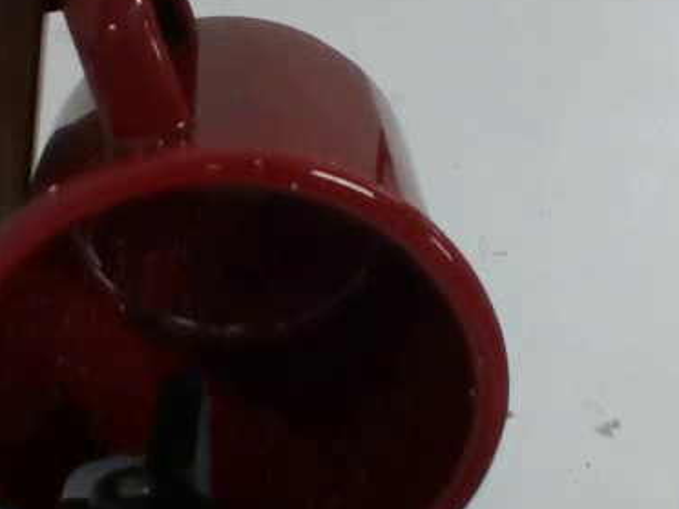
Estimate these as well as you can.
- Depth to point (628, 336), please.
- Roughly 52.3 centimetres.
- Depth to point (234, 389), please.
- Roughly 26.5 centimetres.
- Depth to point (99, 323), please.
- Roughly 26.5 centimetres.
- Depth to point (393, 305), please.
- Roughly 25.1 centimetres.
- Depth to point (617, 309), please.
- Roughly 52.8 centimetres.
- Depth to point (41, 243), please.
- Roughly 17.5 centimetres.
